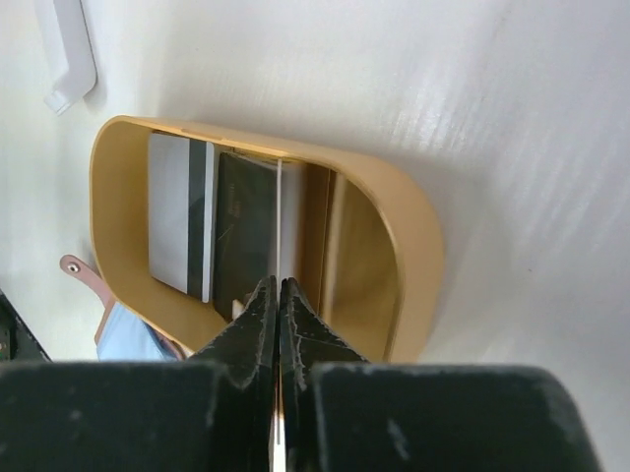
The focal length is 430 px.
**At what distance from the camera does pixel (95, 272) appear? Measure in m. Tell me briefly.**
It's roughly 0.327 meters from the lens.

**Pixel (224, 129) is how far from pixel (136, 186)? Measure in m. Tell me briefly.**
About 0.076 meters.

**How far is pixel (70, 159) from where the picture was taken? Measure in m. Tell me briefly.**
Roughly 0.330 meters.

**Of pixel (11, 207) and pixel (224, 129), which one is farther from the camera? Tell me briefly.**
Pixel (11, 207) is deeper.

**how far away is pixel (136, 186) from the camera in this shot
Measure in m. Tell me briefly.**
I'd say 0.241 meters.

